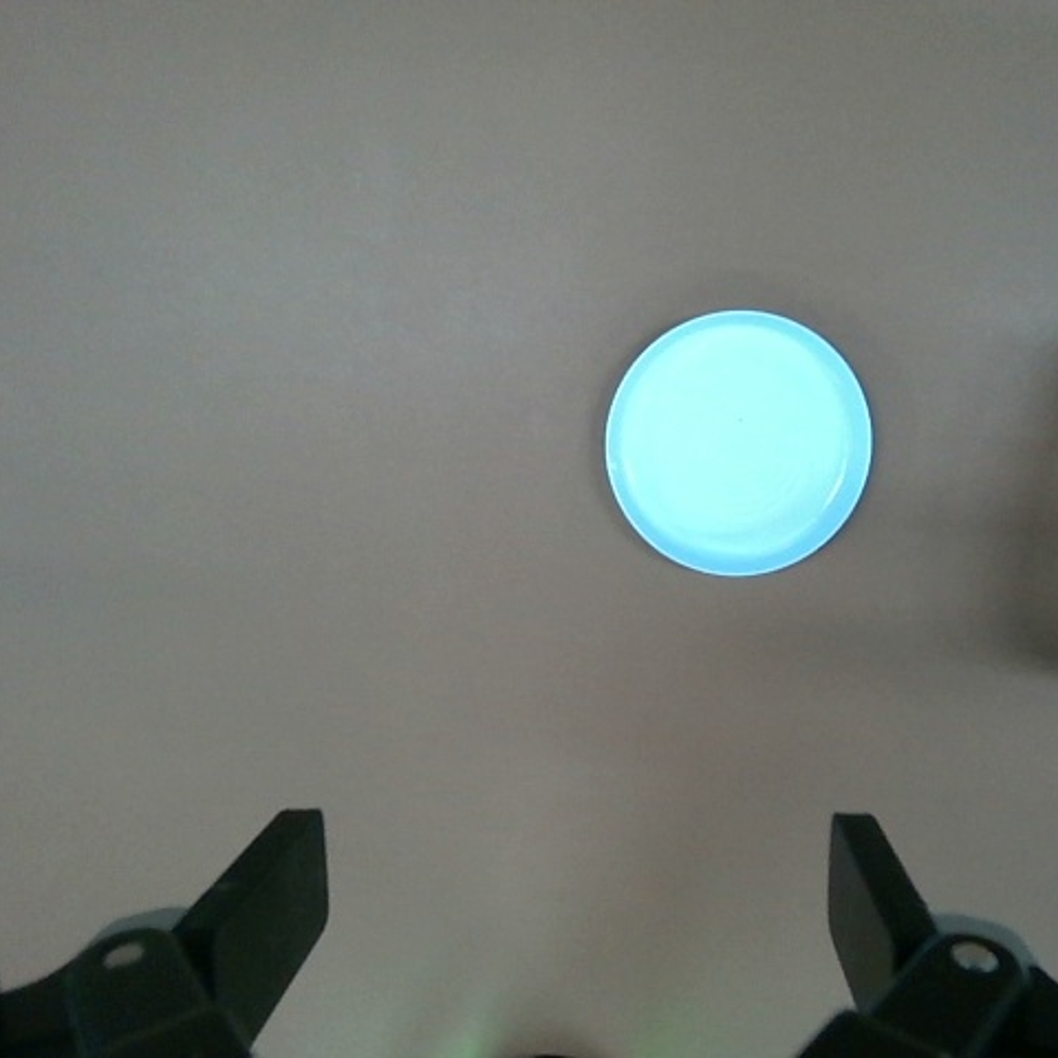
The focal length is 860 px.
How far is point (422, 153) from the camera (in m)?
0.59
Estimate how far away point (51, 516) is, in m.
0.65
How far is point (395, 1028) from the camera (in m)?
0.71
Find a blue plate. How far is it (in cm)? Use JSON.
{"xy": [739, 435], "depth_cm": 61.0}
